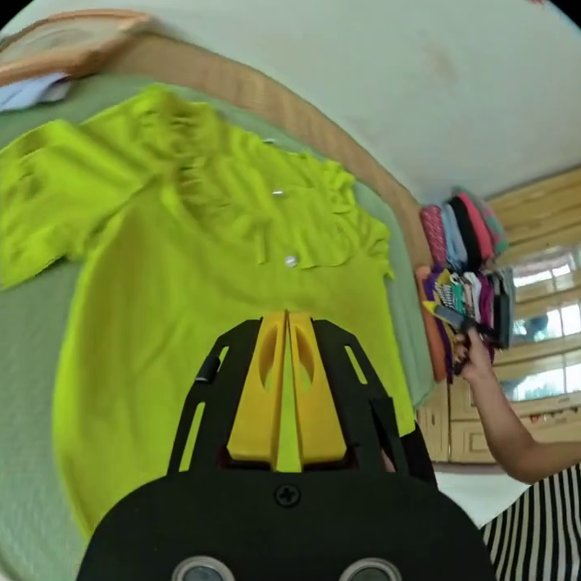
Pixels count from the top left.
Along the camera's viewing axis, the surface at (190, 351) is 205 mm out.
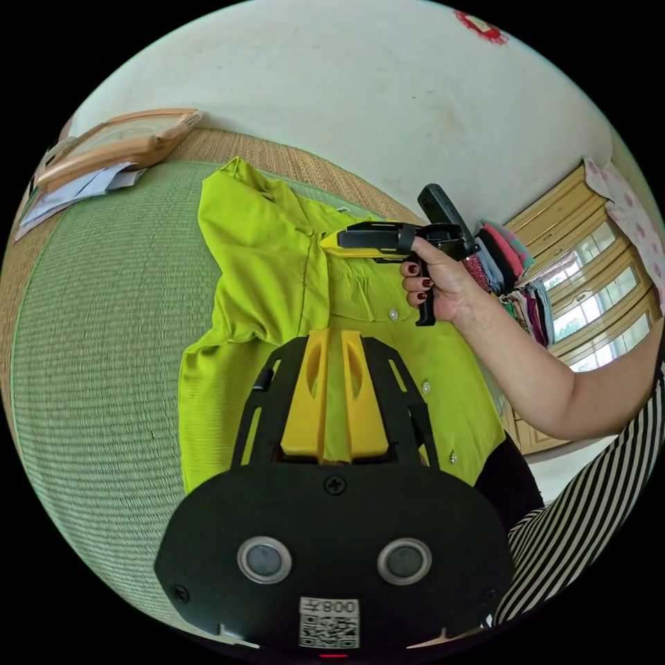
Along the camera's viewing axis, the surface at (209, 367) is 142 mm out.
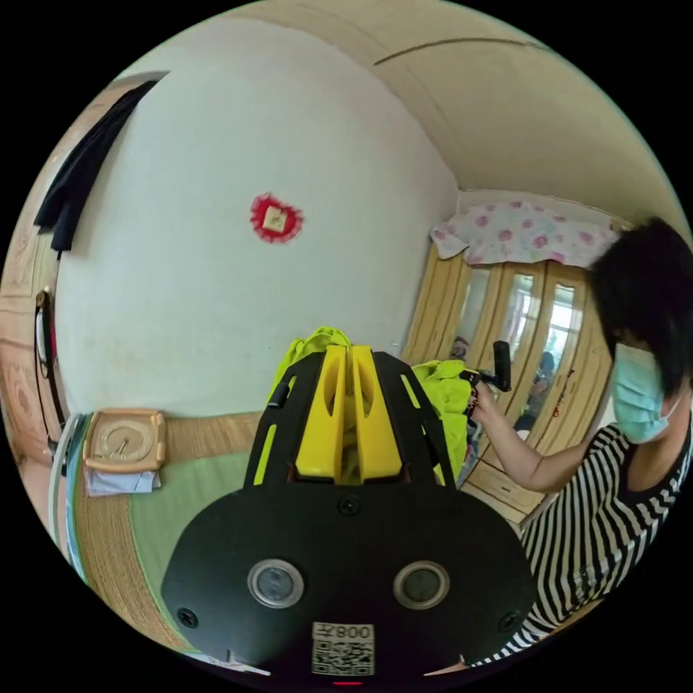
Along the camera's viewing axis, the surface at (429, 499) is 47 mm out.
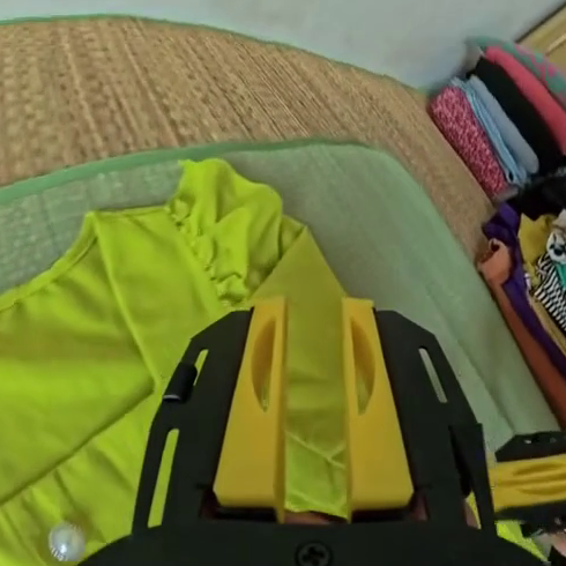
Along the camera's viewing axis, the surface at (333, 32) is 571 mm out.
